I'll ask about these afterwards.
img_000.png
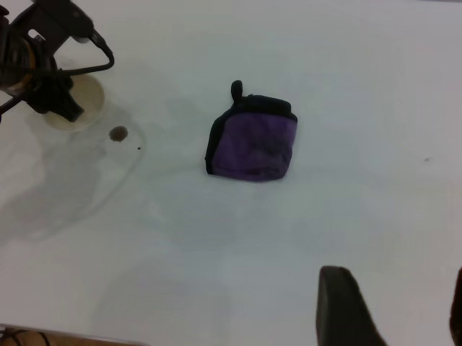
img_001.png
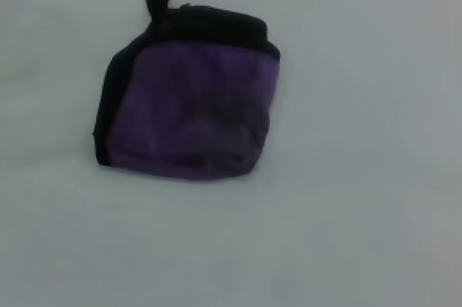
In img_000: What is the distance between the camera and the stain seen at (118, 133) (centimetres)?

59.3

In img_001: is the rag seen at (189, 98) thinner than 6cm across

no

